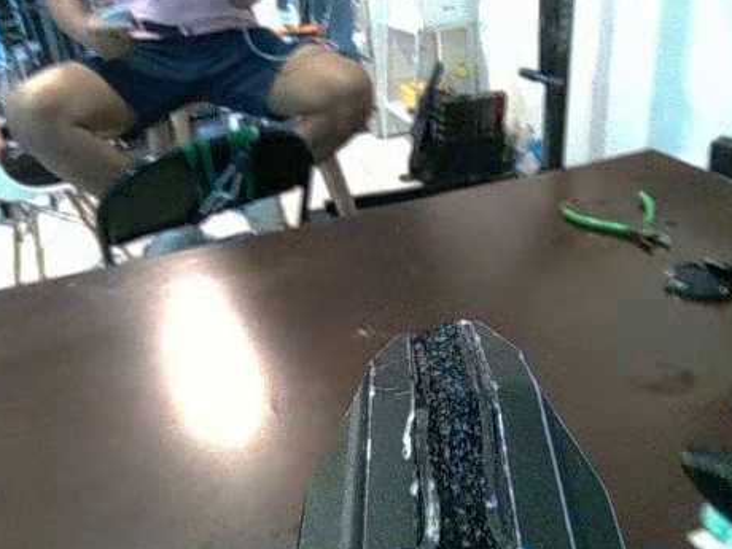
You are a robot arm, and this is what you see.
| depth at the seated person at (196, 29) | 1.194 m |
| estimated depth of pixel (285, 144) | 1.050 m |
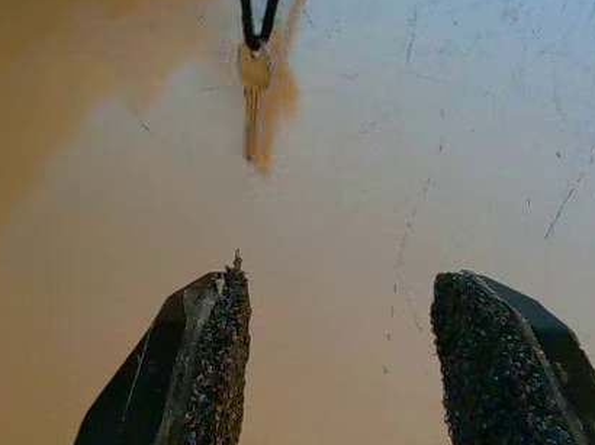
| depth at the key at (253, 94) | 0.246 m |
| estimated depth of pixel (456, 251) | 0.237 m |
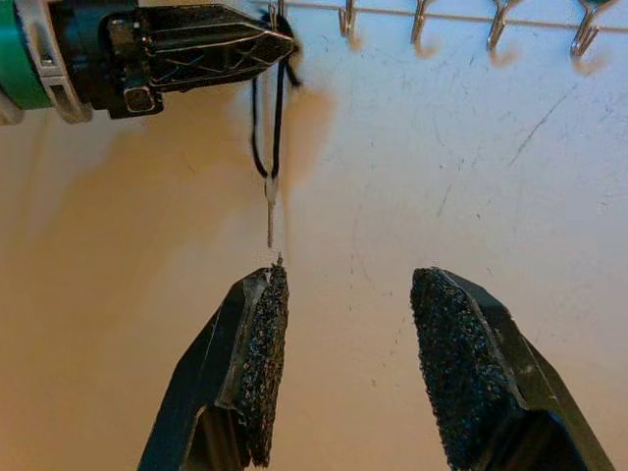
| depth at the key at (270, 211) | 0.285 m |
| estimated depth of pixel (363, 278) | 0.282 m |
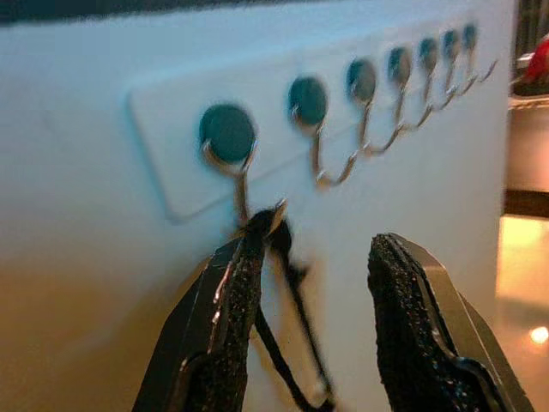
| depth at the end hook at (230, 137) | 0.106 m |
| estimated depth of pixel (3, 221) | 0.070 m |
